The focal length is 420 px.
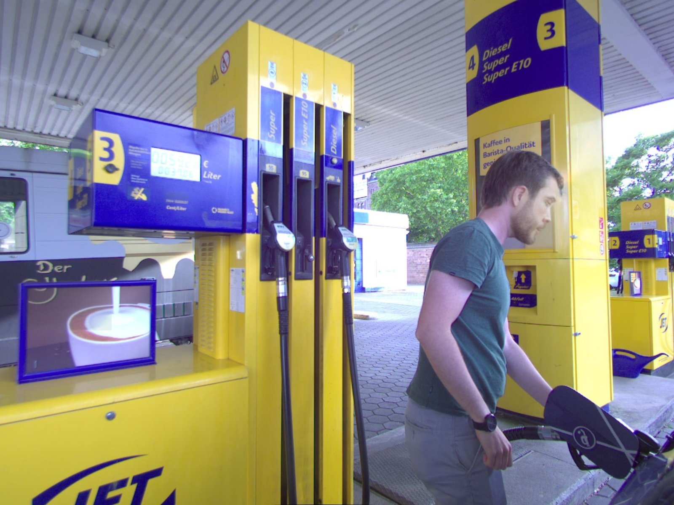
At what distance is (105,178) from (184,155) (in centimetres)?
25

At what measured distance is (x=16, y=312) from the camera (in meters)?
4.20

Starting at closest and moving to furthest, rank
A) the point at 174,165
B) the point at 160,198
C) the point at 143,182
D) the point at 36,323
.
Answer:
1. the point at 143,182
2. the point at 174,165
3. the point at 160,198
4. the point at 36,323

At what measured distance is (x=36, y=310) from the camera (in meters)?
4.31

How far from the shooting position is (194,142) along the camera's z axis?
1.50 m

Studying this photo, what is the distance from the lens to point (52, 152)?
4572 mm

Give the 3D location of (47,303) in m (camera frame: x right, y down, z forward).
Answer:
(-3.07, 0.52, 4.38)

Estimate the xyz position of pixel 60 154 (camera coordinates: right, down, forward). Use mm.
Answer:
(-3085, -1055, 4589)

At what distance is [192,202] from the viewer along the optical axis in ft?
4.15

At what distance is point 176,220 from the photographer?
1.45m

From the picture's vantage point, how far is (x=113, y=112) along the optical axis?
1.31 m

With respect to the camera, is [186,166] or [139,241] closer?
[186,166]

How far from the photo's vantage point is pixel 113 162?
1.21 meters

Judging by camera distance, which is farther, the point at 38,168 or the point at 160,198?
the point at 38,168

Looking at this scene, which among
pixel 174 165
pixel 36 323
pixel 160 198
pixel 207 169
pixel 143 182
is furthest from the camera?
pixel 36 323

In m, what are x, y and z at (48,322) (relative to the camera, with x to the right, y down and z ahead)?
(-3.05, 0.71, 4.36)

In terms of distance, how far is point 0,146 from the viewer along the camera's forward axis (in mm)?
4271

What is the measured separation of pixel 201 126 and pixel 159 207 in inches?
12.9

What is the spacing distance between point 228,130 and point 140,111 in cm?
29

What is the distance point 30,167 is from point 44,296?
4.39ft

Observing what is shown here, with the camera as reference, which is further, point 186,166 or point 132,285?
point 132,285

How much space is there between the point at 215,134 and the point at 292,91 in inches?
11.8

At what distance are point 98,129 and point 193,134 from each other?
0.96 feet
